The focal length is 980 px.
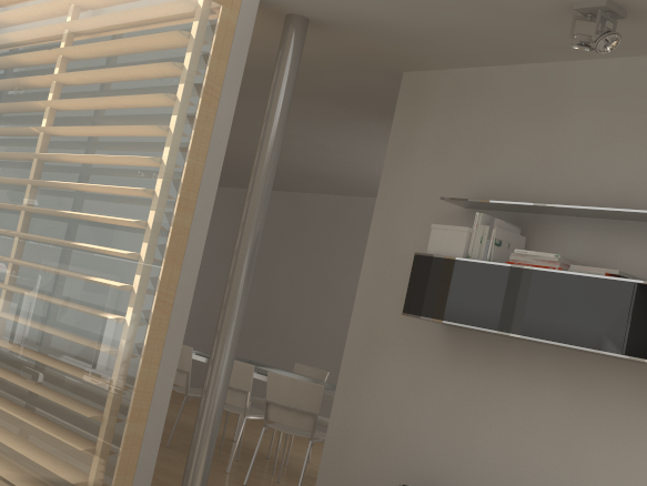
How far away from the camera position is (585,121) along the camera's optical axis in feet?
15.1

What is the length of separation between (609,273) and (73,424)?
2381 mm

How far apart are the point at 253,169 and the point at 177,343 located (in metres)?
0.94

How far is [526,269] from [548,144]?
74cm

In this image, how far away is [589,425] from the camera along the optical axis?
4254 mm

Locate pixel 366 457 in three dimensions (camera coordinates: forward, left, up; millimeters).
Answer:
(5147, -225, -1121)

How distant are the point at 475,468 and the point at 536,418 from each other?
41 centimetres

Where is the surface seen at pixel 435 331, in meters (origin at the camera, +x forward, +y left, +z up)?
(4.99, -0.56, -0.45)

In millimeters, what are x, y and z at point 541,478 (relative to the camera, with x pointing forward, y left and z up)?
(4371, -958, -1040)

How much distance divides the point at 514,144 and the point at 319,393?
8.48ft

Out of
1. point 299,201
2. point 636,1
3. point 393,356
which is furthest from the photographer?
point 299,201

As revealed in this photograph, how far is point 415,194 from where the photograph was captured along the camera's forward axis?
17.3ft

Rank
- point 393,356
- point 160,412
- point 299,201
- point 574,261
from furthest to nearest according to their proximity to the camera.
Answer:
1. point 299,201
2. point 393,356
3. point 160,412
4. point 574,261

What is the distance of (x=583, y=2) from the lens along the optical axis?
12.9ft

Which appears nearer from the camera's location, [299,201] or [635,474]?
[635,474]

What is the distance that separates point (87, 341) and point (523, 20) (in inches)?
93.5

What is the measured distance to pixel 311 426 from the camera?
22.2 feet

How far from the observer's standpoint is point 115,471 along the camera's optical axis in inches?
176

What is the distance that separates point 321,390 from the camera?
6722 mm

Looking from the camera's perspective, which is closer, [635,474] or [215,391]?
[635,474]

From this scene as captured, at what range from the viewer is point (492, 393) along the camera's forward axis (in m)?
4.66

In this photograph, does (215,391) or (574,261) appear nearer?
(574,261)

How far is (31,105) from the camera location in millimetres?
4065
